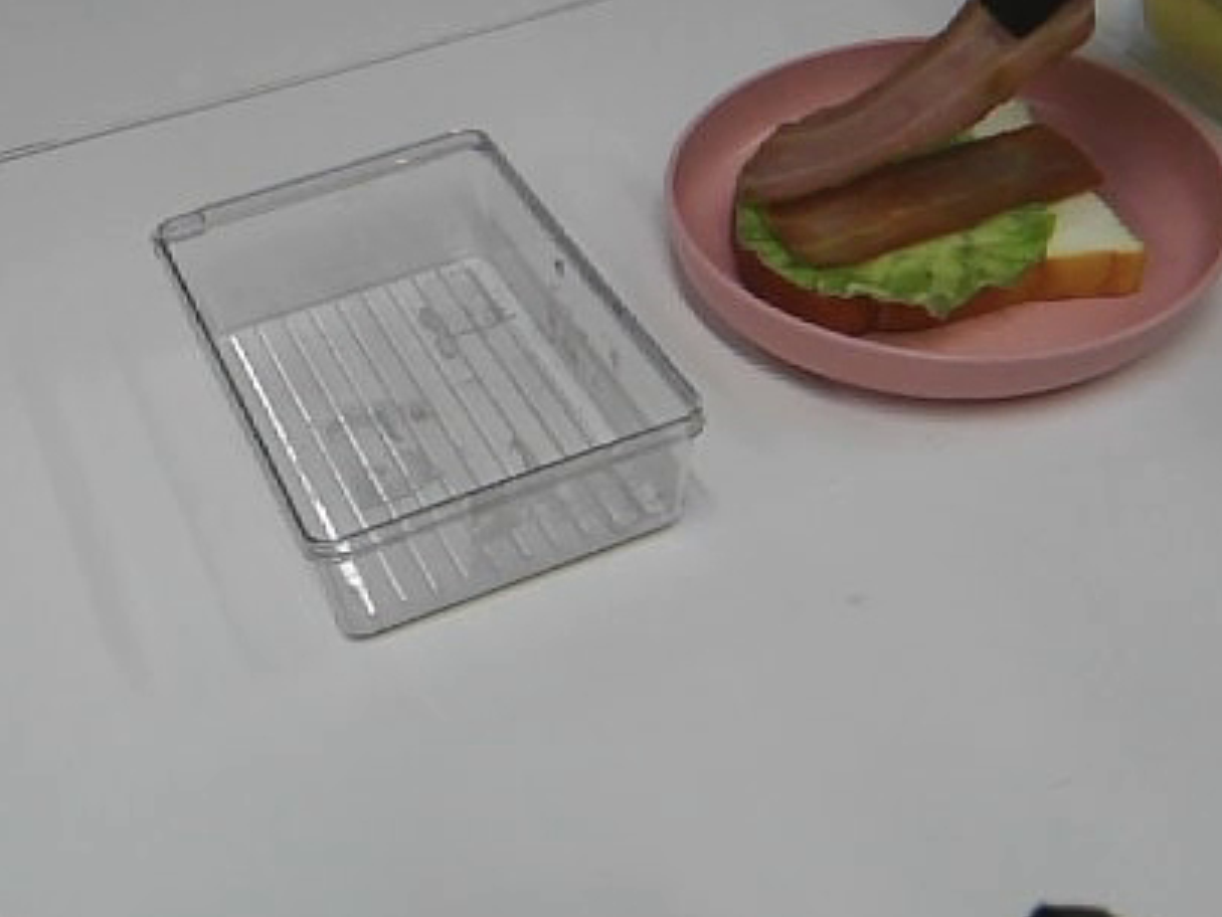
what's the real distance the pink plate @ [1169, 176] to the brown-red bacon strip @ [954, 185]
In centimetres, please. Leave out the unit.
9.0

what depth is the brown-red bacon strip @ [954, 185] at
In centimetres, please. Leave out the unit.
55.9

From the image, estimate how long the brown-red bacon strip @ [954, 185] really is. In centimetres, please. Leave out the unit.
12.3

